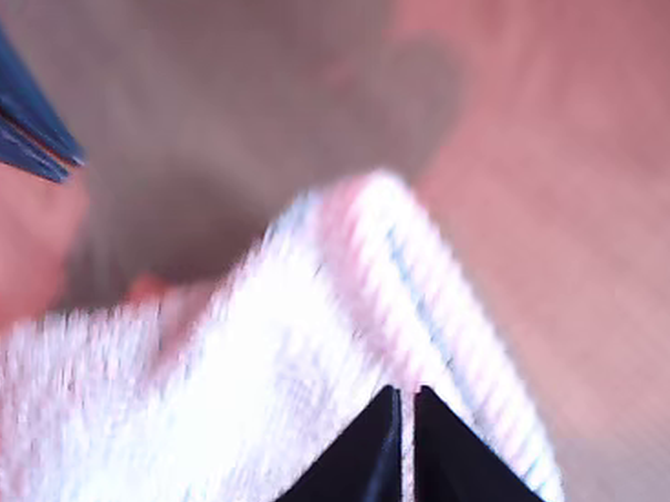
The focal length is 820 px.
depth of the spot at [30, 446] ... 240 mm
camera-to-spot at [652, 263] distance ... 257 mm
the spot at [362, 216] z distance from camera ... 239 mm
